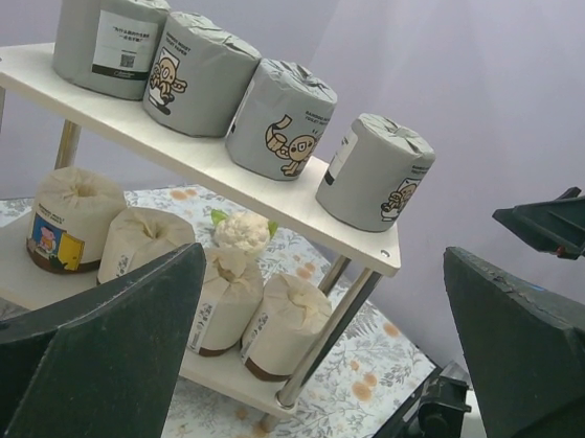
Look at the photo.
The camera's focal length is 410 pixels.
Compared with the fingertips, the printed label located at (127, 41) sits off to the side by 21.5 centimeters to the left.
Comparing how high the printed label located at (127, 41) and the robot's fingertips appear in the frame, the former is higher.
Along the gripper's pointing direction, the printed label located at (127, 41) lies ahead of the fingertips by 33.1 centimeters.
